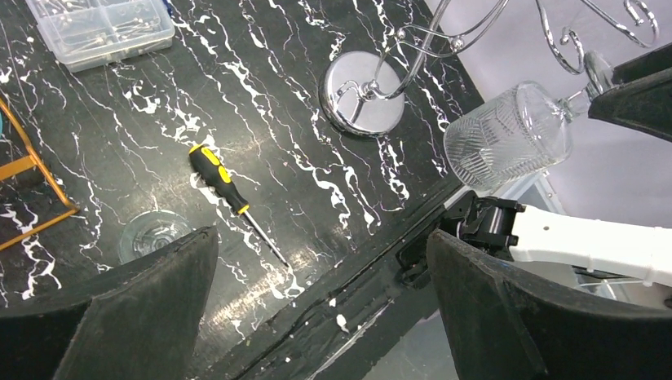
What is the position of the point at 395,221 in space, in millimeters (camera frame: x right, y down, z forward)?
(96, 51, 570)

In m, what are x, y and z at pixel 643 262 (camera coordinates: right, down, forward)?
(0.323, 0.076, 0.374)

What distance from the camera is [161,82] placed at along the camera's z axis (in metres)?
0.457

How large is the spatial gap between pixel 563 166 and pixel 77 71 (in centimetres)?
81.2

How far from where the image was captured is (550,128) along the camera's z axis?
24.8cm

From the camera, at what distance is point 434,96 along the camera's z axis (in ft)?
2.108

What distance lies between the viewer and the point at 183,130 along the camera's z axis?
1.503ft

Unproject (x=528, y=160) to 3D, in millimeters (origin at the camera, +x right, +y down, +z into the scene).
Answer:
(141, -22, 262)

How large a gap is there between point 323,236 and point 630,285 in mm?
681

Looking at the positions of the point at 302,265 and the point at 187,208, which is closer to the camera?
the point at 187,208

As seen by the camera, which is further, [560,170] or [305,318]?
[560,170]

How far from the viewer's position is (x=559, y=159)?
10.11 inches

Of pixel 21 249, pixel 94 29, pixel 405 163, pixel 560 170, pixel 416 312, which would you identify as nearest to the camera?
pixel 21 249

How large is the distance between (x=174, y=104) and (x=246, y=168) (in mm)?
124

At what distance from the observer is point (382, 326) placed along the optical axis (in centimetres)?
52.9

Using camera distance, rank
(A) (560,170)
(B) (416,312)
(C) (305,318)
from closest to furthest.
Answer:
(C) (305,318), (B) (416,312), (A) (560,170)

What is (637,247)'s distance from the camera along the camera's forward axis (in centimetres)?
38.1

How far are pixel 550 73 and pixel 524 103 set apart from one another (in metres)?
0.444

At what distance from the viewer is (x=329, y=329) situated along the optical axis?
19.66 inches

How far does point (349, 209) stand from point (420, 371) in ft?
0.900

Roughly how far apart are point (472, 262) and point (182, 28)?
512 millimetres

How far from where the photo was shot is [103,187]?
0.411 metres

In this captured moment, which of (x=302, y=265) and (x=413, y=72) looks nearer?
(x=413, y=72)
